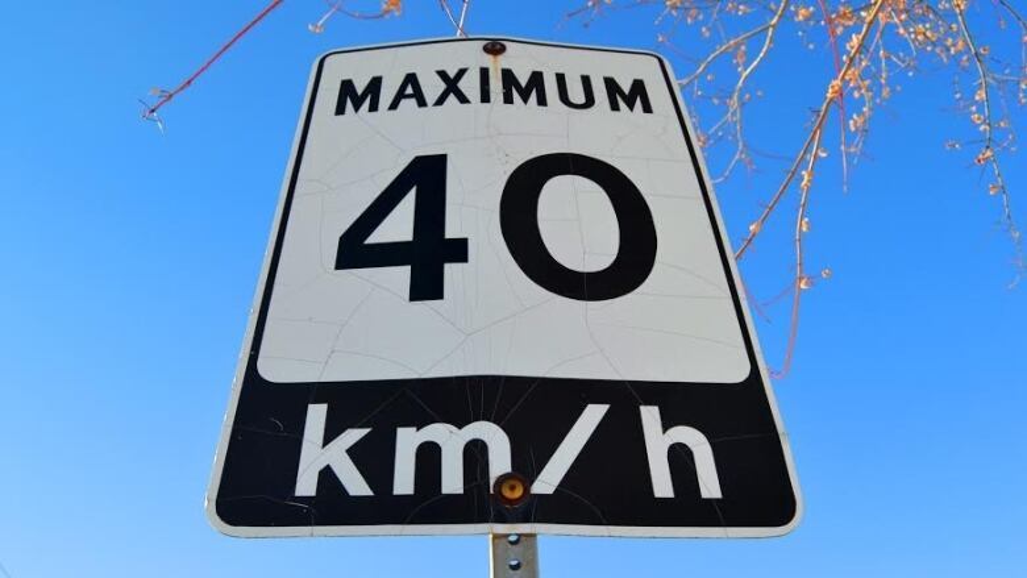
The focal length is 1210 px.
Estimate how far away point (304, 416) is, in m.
1.363
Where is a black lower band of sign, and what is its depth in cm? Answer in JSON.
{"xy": [532, 446], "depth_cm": 134.1}
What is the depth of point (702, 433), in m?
1.376
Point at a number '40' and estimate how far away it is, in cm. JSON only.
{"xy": [512, 229], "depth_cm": 153.3}
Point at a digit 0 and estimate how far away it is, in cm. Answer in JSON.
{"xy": [536, 248], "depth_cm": 152.0}
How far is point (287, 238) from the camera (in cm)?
151.9
